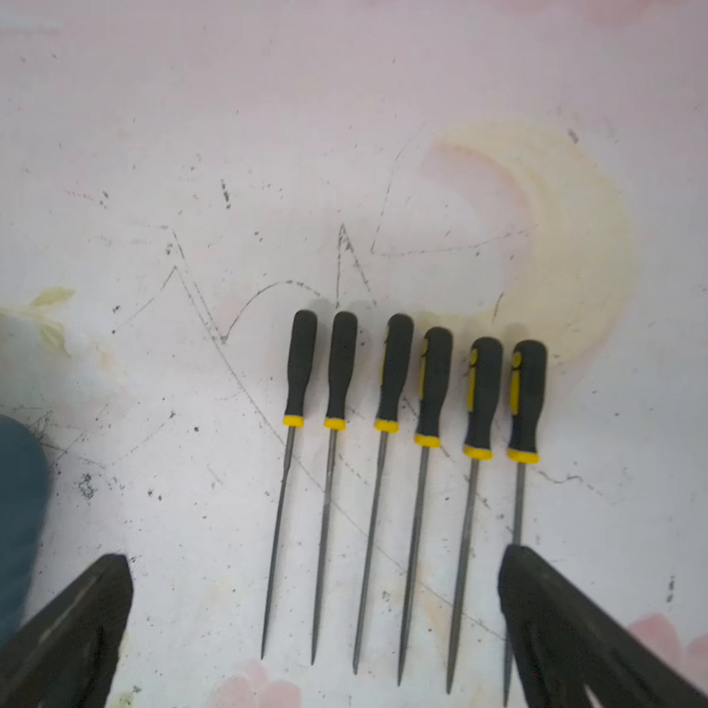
fingertips to the black-and-yellow-handled steel file at pixel column 302, row 340, forward component along the approach axis only? Answer in cm. Answer: 13.9 cm
